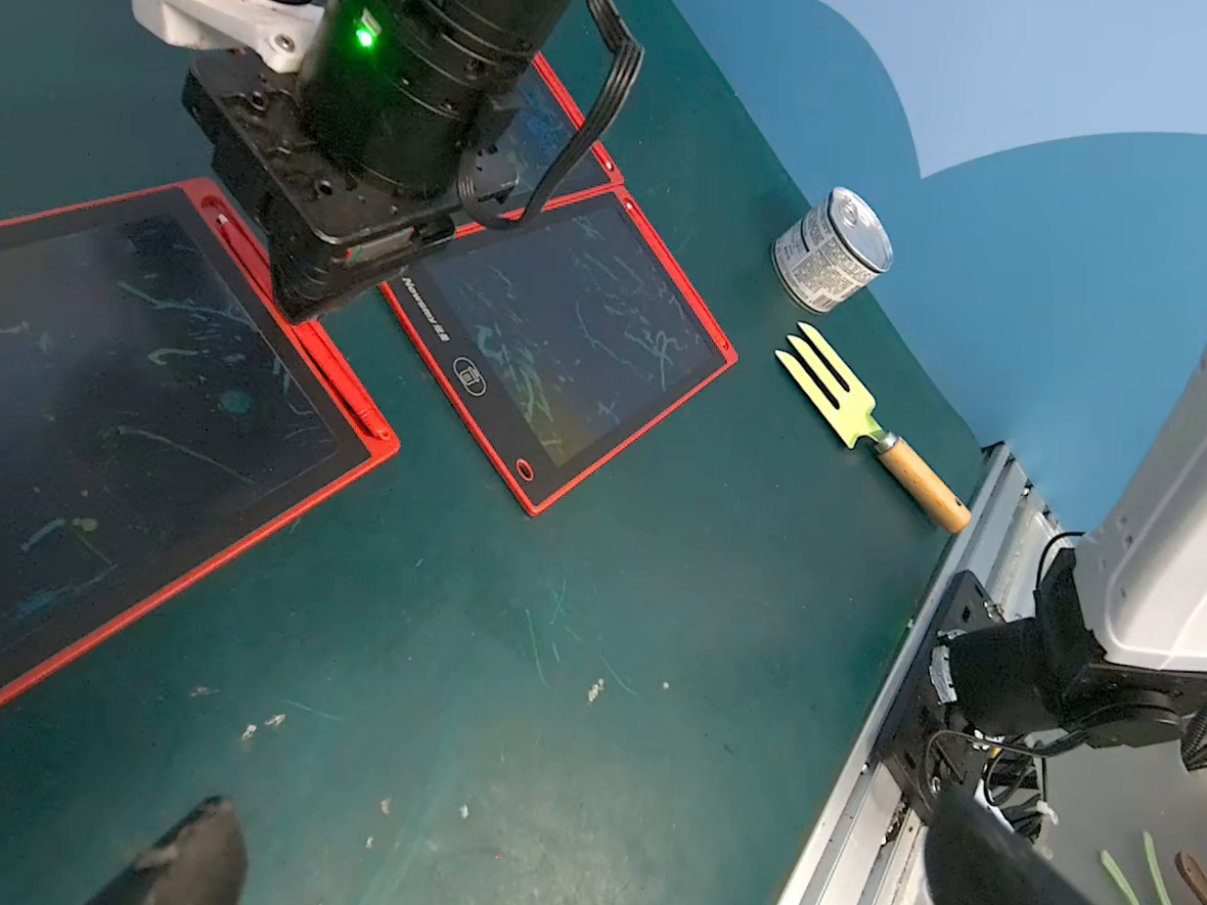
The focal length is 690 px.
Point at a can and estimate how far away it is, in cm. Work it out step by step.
Location: (834, 249)
Opposite edges: (784, 287), (877, 217)
Apparent size = √((877 - 784)² + (287 - 217)²) = 116 px
Real size ≈ 8.9 cm
Distance = focal length × real size / apparent size = 690 × 8.9 / 116 = 52.9 cm
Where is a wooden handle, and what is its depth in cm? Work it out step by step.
Location: (915, 474)
Opposite edges: (888, 445), (962, 528)
Apparent size = √((962 - 888)² + (528 - 445)²) = 111 px
Real size ≈ 8.5 cm
Distance = focal length × real size / apparent size = 690 × 8.5 / 111 = 52.8 cm
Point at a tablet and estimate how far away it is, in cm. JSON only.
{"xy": [561, 325], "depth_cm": 38.7}
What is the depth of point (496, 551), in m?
0.31
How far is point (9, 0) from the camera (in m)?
0.28
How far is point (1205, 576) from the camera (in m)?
0.29
